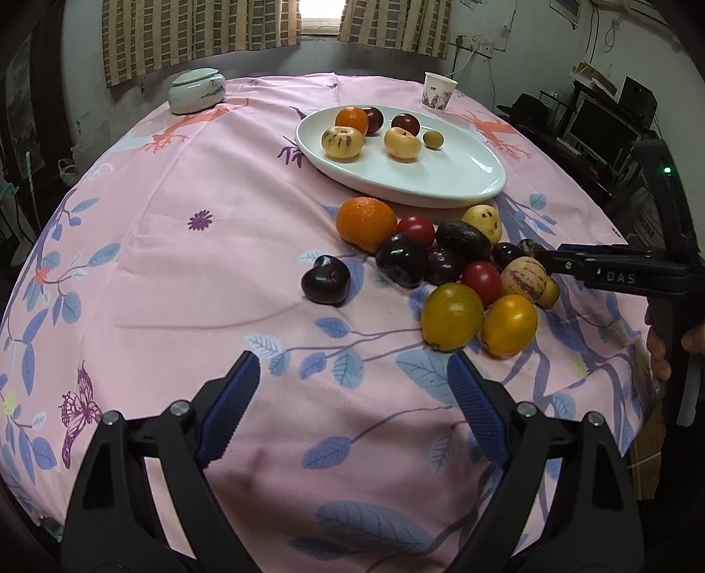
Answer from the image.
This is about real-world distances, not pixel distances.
point 285,215 ↔ point 222,486 distance	20.7 cm
Euclidean distance point 305,357 to point 414,503	10.1 cm
point 414,503 distance to camera	9.3 cm
front-most of point 285,215, point 305,357	point 305,357
camera range to point 319,272	16.6 cm
point 222,486 depth value	9.1 cm
